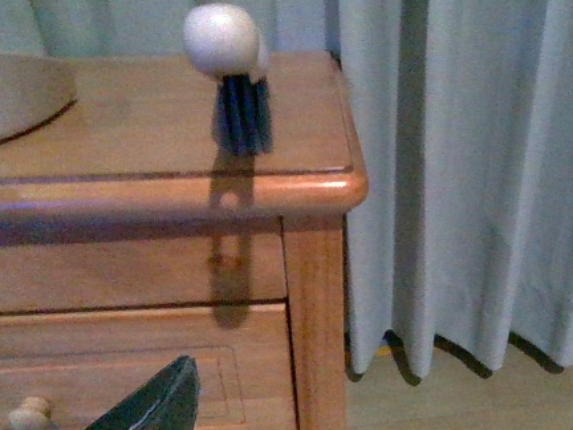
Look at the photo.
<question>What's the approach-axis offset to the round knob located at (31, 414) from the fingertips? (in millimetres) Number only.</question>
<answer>203</answer>
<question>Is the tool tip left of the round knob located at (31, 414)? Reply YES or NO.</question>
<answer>NO</answer>
